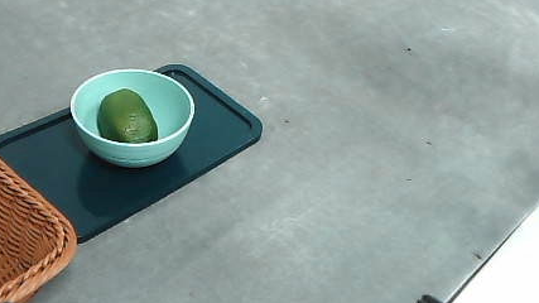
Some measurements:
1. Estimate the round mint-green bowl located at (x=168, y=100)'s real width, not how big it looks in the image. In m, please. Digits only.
0.119
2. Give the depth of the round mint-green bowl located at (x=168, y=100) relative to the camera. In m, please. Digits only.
0.613
